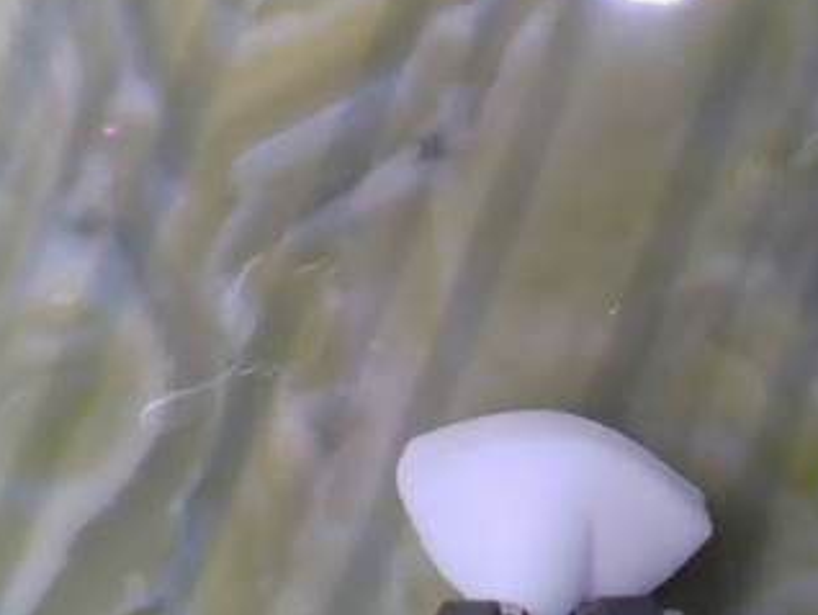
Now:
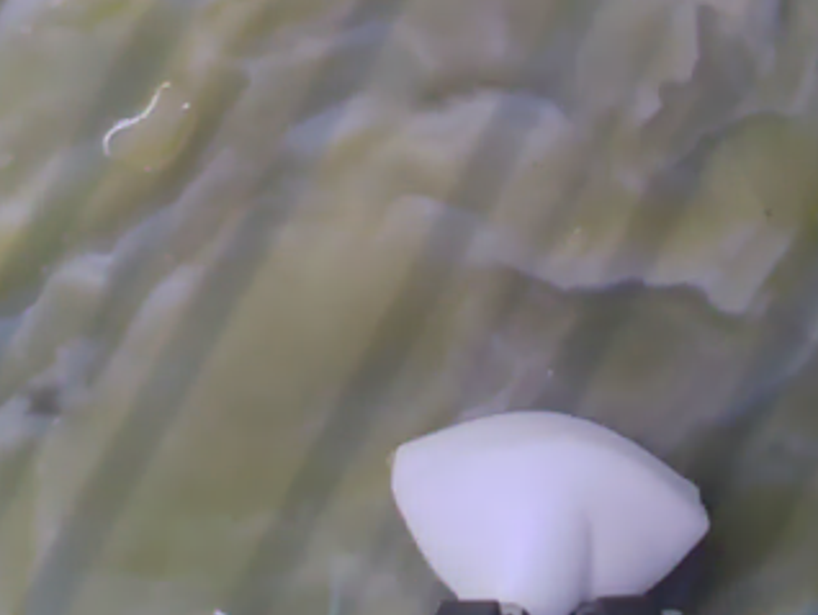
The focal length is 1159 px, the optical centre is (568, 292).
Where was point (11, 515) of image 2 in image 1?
[417, 256]
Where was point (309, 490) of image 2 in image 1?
[687, 197]
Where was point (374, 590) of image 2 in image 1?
[762, 284]
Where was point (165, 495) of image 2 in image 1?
[554, 219]
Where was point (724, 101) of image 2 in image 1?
out of view
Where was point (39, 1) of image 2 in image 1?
out of view
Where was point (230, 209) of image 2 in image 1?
out of view
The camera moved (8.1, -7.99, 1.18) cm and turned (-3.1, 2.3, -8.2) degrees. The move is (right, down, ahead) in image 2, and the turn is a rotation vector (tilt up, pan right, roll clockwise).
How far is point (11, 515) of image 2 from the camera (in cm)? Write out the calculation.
Same point in image 1: (417, 256)
Lens distortion: small
Without the rotation = (417, 256) rotated by (3.1, -2.3, 8.2) degrees = (380, 168)
Disparity in x = 380 - 11 = 369 px
Pixels from centre = 380 - 568 = -188 px
Depth = (focal length * move right - pixels from centre * move ahead) / disparity = (1159 * 8.1 - (-188) * 1.18) / 369 = (9387.9 - (-221.84)) / 369 = 9609.74 / 369 = 26.0 cm
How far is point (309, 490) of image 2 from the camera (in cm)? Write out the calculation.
Same point in image 1: (687, 197)
Lens distortion: small
Without the rotation = (687, 197) rotated by (3.1, -2.3, 8.2) degrees = (658, 149)
Disparity in x = 658 - 309 = 349 px
Pixels from centre = 658 - 568 = 90 px
Depth = (focal length * move right - pixels from centre * move ahead) / disparity = (1159 * 8.1 - 90 * 1.18) / 349 = (9387.9 - 106.2) / 349 = 9281.7 / 349 = 26.6 cm
